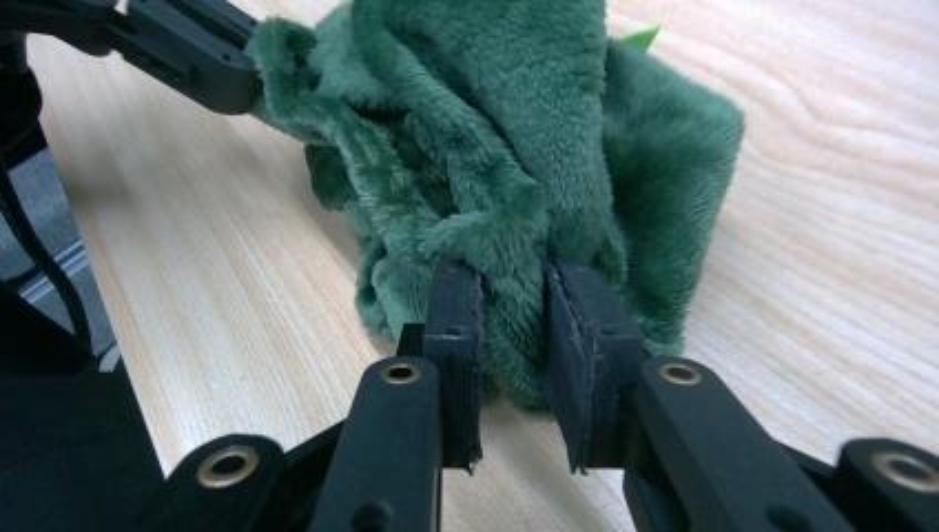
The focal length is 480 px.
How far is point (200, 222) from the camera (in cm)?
21.5
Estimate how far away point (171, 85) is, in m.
0.158
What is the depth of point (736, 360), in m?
0.136
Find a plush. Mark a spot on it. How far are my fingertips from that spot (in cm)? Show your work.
Where the fingertips would meet: at (506, 293), depth: about 11.2 cm
Plush: at (517, 147), depth: about 9.8 cm
Forward = object depth - fingertip depth = 9.8 - 11.2 = -1.4 cm
Right of the fingertips: about 0.1 cm
Down from the fingertips: about -3.1 cm
Straight-line distance = sqrt(forward^2 + right^2 + down^2) = sqrt((-1.4)^2 + 0.1^2 + (-3.1)^2) = 3.4 cm
